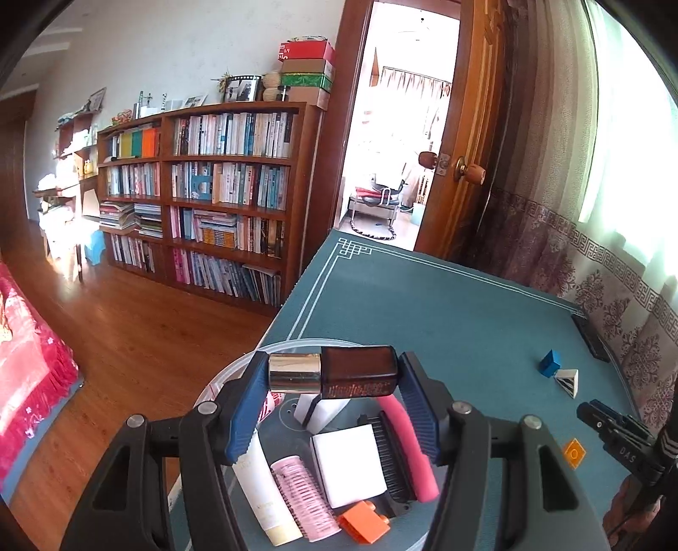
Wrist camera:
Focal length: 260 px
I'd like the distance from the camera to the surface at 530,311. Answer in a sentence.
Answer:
In this image, the depth of the surface at 530,311 is roughly 445 millimetres.
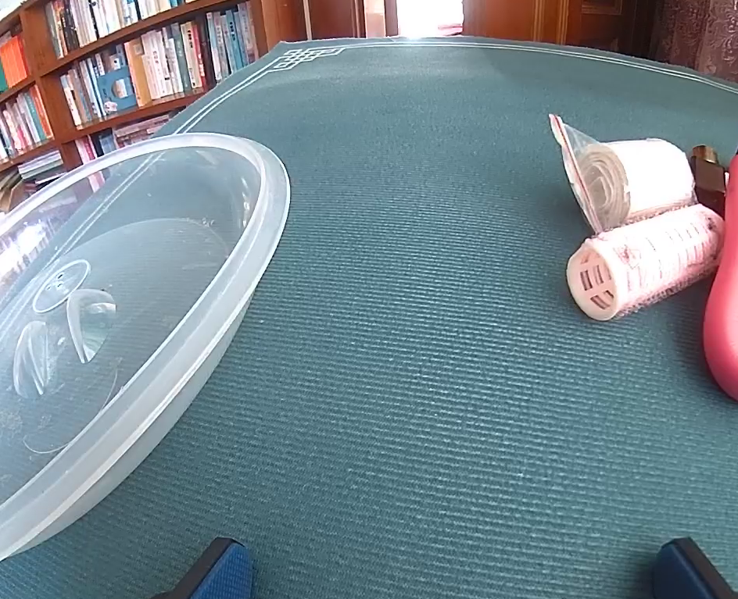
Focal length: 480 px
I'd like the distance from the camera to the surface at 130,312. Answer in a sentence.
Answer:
In this image, the depth of the surface at 130,312 is roughly 180 millimetres.
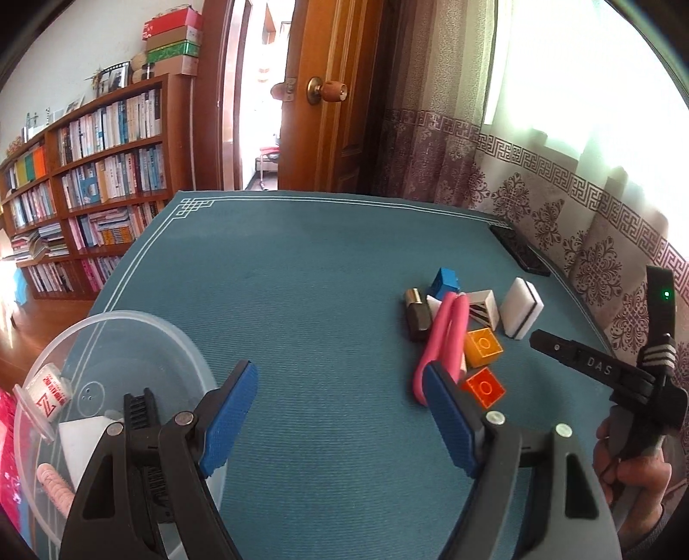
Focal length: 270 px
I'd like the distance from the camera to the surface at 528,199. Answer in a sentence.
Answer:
In this image, the depth of the surface at 528,199 is roughly 490 millimetres.
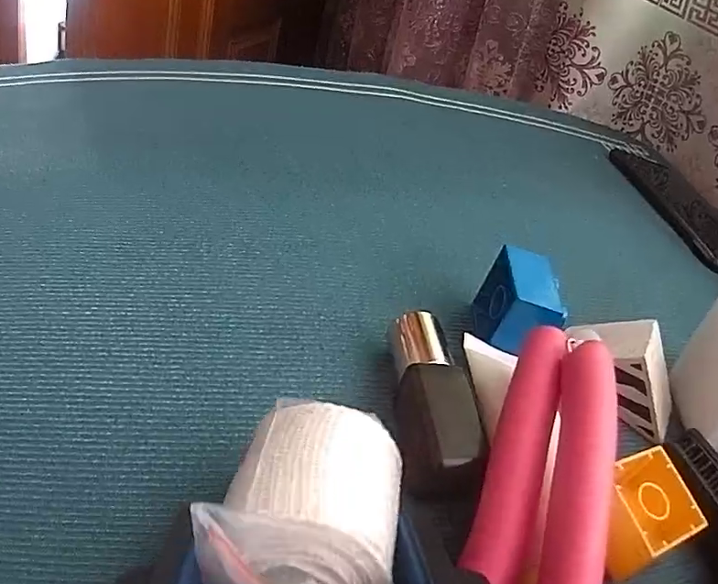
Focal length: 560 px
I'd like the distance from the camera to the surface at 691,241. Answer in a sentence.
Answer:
In this image, the depth of the surface at 691,241 is roughly 350 millimetres.
